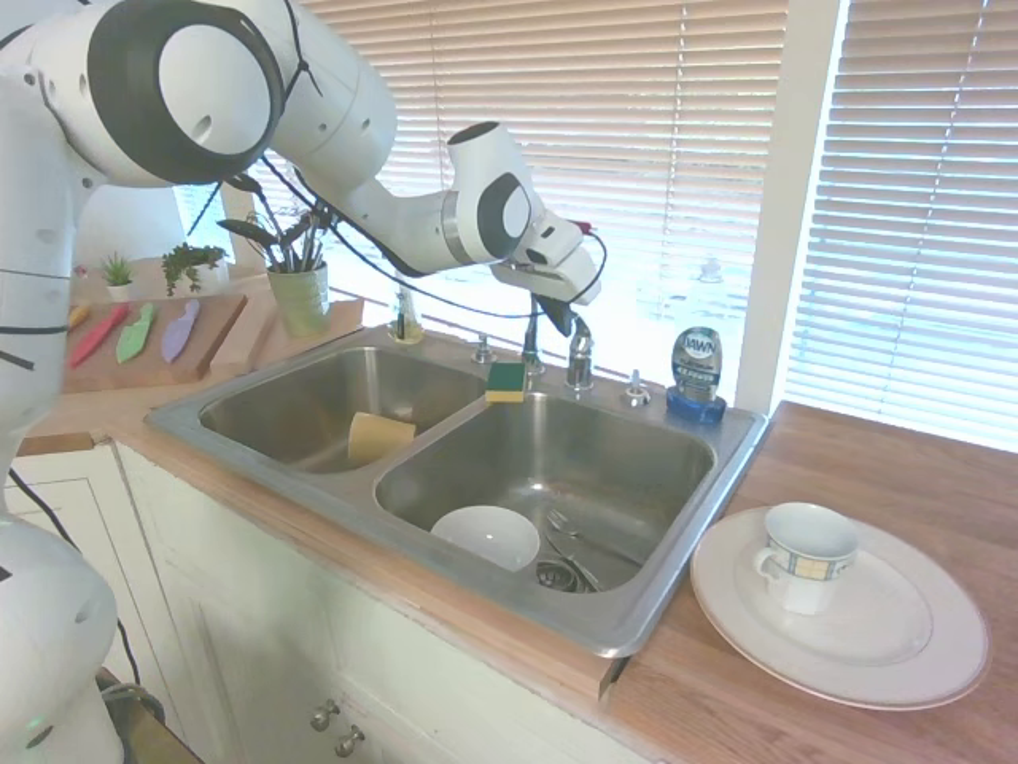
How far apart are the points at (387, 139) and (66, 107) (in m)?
0.242
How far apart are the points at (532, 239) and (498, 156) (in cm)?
11.5
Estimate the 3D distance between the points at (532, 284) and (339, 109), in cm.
44.3
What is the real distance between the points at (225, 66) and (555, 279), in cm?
53.8
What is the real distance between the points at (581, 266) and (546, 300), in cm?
12.1
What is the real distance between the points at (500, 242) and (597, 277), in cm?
17.3
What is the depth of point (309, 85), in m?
0.467
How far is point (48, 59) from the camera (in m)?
0.360
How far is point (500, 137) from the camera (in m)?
0.736
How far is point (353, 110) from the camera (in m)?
0.504
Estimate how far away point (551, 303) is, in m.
0.914
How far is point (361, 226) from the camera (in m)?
0.699
